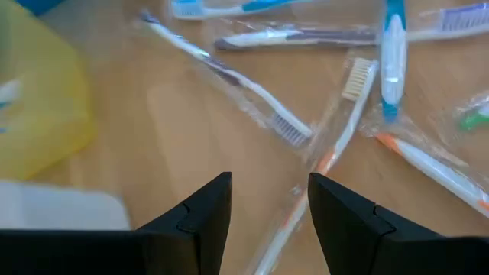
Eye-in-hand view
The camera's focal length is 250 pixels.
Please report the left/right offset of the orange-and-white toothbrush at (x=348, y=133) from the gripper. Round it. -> 5 cm right, approximately.
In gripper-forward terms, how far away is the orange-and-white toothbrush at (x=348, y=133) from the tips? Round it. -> 5 cm.
